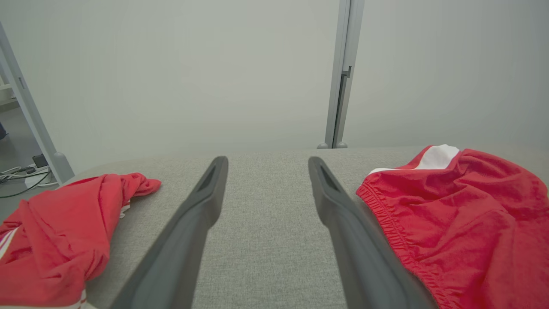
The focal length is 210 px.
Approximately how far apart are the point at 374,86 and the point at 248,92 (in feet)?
1.34

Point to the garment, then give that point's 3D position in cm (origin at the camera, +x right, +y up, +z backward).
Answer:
(463,206), at (21.1, -6.4, -22.5)

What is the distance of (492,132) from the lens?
763 mm

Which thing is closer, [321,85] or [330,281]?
[330,281]

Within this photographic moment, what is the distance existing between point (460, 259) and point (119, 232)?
36.4 centimetres

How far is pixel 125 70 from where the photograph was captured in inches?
24.18

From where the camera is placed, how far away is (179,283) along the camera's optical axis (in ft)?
0.18

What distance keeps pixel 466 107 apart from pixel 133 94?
112.6 centimetres

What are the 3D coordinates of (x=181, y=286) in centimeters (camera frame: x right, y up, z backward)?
(-2.5, -3.7, -5.5)

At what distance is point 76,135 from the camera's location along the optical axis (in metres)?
0.70

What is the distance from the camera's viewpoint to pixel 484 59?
25.25 inches

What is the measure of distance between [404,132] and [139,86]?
35.83 inches

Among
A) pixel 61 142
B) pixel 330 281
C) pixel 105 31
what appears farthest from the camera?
pixel 61 142

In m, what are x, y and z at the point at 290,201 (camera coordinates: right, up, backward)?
(0.023, -0.074, -0.292)

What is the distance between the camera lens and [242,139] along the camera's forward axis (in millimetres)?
735

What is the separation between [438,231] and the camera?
222mm

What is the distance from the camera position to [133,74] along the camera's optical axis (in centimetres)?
62.1

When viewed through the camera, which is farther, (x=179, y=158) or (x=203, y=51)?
(x=203, y=51)
